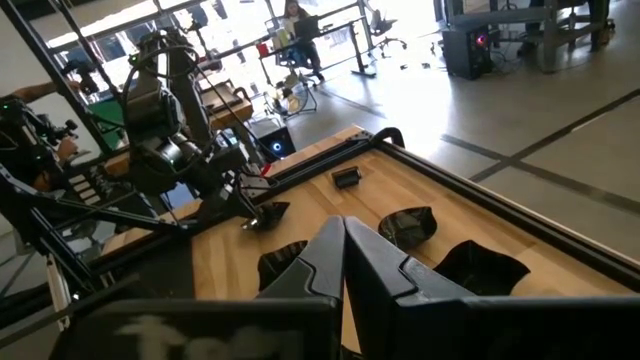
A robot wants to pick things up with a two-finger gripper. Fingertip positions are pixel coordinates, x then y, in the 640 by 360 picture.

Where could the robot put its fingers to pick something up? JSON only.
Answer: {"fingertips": [[386, 242], [440, 227]]}

